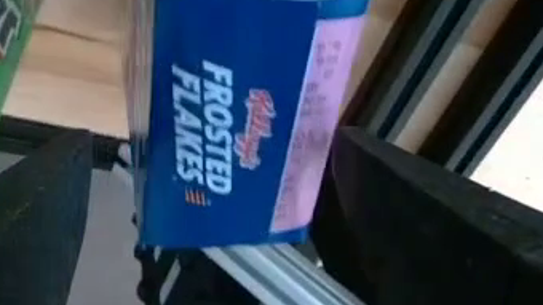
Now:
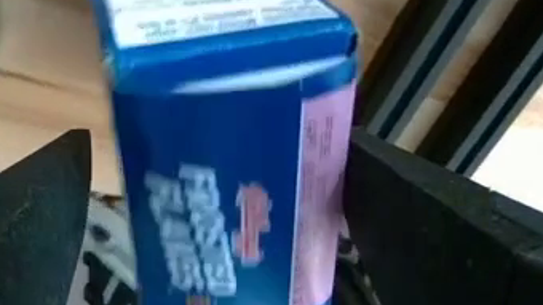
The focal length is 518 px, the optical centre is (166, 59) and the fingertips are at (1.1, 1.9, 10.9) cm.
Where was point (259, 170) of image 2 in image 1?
[269, 78]
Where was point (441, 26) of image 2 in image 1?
out of view
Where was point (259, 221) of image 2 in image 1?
[262, 126]
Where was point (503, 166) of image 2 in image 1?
out of view
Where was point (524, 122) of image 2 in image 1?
out of view
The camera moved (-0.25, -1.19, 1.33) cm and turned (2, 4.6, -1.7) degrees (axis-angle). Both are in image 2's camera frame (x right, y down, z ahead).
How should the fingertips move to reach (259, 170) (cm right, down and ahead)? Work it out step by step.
In image 1: (269, 78)
Lens distortion: small
Without the rotation = (269, 78) rotated by (-2, -4.6, 1.7) degrees = (226, 98)
Shift in y = 98 - 170 = -72 px
Pixels from centre = 98 - 59 = 39 px
Depth = (focal length * move down - pixels from centre * move ahead) / shift = (518 * (-1.19) - 39 * 1.33) / (-72) = (-616.42 - 51.87) / (-72) = -668.29 / (-72) = 9.3 cm
Right of the camera = (x - centre x) * depth / focal length = (259 - 166) * 9.3 / 518 = 1.7 cm
Down from the camera = (y - centre y) * depth / focal length = (170 - 59) * 9.3 / 518 = 2.0 cm
From the fingertips = (right, down, depth) - fingertips = (1.7, 2.0, 9.3) - (1.1, 1.9, 10.9) = (0.6, 0.1, -1.6) cm
Between the fingers? yes
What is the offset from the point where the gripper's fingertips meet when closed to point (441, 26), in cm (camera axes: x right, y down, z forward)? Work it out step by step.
In image 1: out of view, so can't triangulate
Estimated depth ~ 20.9 cm
Right of the camera = (x - centre x) * depth / focal length = (441 - 166) * 20.9 / 518 = 11.1 cm
Down from the camera = (y - centre y) * depth / focal length = (26 - 59) * 20.9 / 518 = -1.3 cm
From the fingertips = (right, down, depth) - fingertips = (11.1, -1.3, 20.9) - (1.1, 1.9, 10.9) = (10.0, -3.2, 10.0) cm
Between the fingers? no
